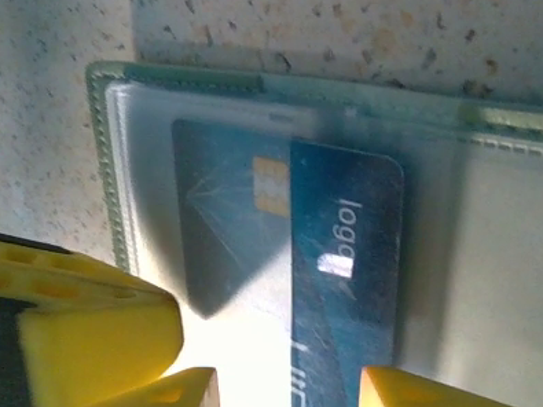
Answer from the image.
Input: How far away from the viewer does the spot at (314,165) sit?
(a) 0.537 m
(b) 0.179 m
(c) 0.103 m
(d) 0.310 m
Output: c
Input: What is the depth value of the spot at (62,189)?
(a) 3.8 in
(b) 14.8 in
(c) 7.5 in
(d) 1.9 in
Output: c
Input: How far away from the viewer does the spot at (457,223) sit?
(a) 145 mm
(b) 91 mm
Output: b
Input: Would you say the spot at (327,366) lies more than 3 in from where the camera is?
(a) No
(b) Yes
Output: b
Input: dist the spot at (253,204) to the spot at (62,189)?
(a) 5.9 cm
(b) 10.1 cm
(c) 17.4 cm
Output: b
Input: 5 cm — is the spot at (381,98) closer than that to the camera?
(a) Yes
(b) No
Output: b
